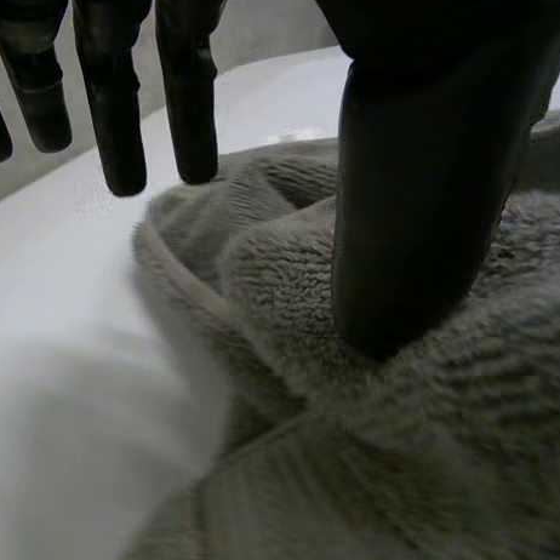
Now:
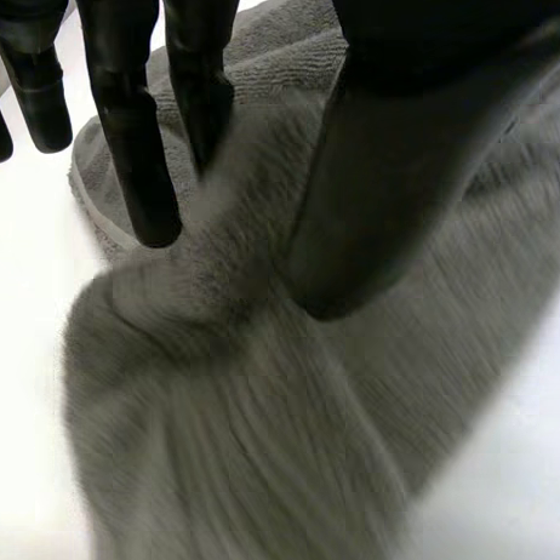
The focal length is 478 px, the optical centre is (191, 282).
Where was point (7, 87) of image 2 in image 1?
[90, 148]
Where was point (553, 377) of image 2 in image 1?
out of view
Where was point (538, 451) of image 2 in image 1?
out of view
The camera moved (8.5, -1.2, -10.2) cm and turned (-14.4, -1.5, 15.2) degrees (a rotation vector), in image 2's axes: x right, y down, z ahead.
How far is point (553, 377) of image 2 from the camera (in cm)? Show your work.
Match in image 1: out of view, so can't triangulate
Estimated depth ≈ 19.3 cm
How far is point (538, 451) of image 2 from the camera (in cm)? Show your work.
Match in image 1: out of view, so can't triangulate
Estimated depth ≈ 18.2 cm
